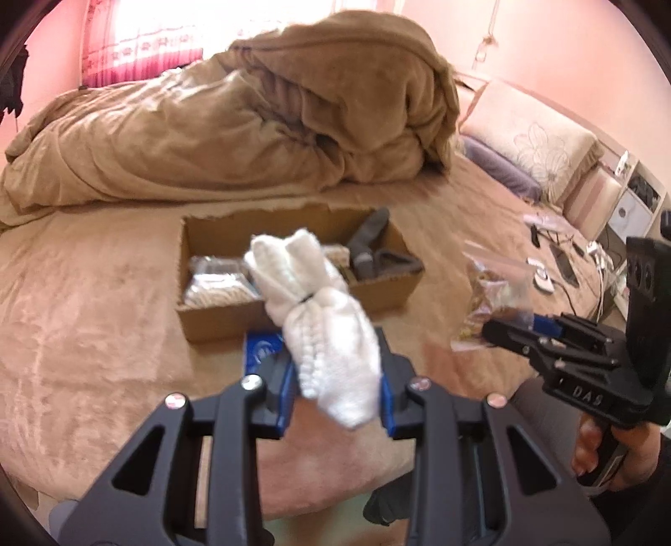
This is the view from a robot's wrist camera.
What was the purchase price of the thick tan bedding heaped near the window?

The photo cannot show its price.

Looking at this photo, what's the depth of the spot at pixel <279, 480>?

0.164m

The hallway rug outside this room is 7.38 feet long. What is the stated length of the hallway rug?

7.38 feet

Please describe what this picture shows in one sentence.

A black gripper holds a bundled pair of white socks in front of an open cardboard box on a bed, while a person's hand grips a second device holding a clear plastic bag.

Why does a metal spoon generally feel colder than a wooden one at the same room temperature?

Metal conducts heat away from the hand more quickly than wood does.

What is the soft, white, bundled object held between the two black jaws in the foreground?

A bundled pair of socks

